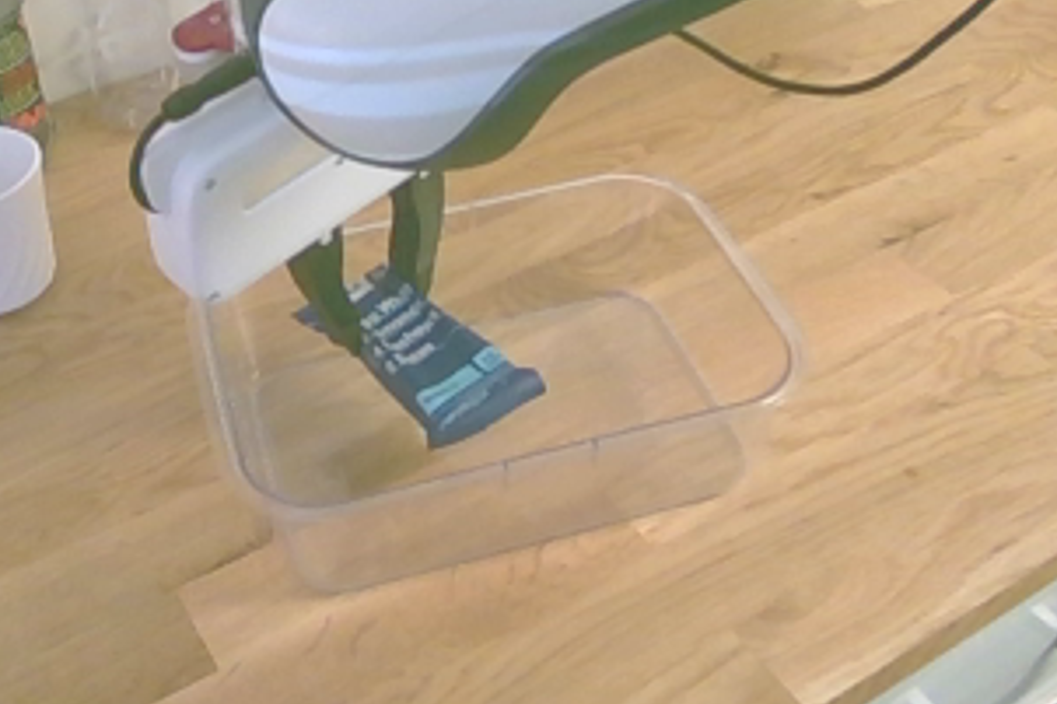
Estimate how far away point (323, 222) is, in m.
0.584
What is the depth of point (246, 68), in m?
0.529
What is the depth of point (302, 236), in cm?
57.9
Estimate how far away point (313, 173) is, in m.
0.564
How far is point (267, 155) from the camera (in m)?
0.540
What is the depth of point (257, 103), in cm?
53.8
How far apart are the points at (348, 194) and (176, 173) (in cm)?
8.8
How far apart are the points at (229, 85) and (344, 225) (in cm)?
10.7
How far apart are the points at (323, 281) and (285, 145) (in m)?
0.094
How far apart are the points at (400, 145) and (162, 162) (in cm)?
16.1
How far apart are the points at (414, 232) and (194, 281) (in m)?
0.132
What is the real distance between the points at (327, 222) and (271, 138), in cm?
6.3
